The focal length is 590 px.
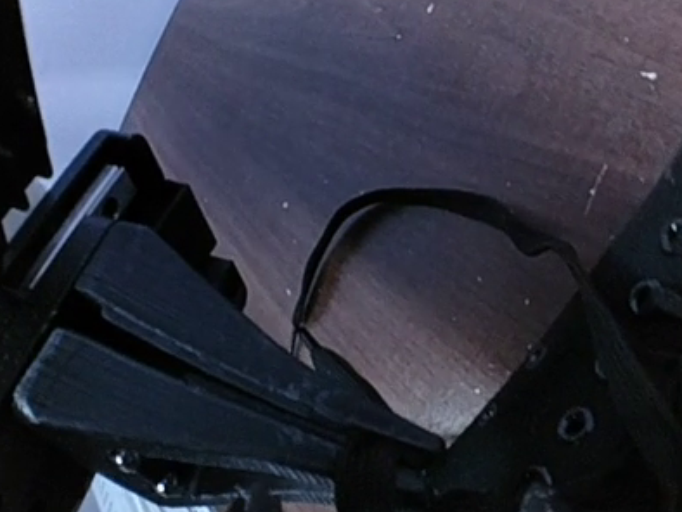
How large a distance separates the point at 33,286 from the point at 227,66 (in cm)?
32.4

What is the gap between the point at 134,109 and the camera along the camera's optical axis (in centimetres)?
54.5

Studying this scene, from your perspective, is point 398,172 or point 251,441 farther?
point 398,172

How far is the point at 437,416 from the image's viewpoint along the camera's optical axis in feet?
0.70

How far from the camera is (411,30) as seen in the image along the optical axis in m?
0.27

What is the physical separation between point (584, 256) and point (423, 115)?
0.334ft

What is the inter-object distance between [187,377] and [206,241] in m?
0.06

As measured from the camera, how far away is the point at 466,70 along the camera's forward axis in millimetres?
234

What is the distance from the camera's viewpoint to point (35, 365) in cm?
10.0

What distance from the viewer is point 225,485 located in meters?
0.12

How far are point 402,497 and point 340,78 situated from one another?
23.9 cm

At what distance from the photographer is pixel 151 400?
0.10 metres

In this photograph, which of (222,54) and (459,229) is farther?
(222,54)

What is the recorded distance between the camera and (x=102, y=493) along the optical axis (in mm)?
419

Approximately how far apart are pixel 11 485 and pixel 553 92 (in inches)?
8.13

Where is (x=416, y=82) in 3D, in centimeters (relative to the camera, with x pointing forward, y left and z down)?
(25.6, -3.4, -7.9)

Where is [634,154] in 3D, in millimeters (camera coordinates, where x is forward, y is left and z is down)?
(173, -96, -32)

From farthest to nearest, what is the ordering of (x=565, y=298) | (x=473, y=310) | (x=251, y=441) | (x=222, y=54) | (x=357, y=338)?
1. (x=222, y=54)
2. (x=357, y=338)
3. (x=473, y=310)
4. (x=565, y=298)
5. (x=251, y=441)

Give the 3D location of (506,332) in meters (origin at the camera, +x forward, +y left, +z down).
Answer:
(0.198, -0.057, 0.027)

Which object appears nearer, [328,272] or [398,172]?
[398,172]

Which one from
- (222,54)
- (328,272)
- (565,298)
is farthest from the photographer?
(222,54)

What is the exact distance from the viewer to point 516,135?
21.0cm

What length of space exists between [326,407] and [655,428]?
0.06 metres
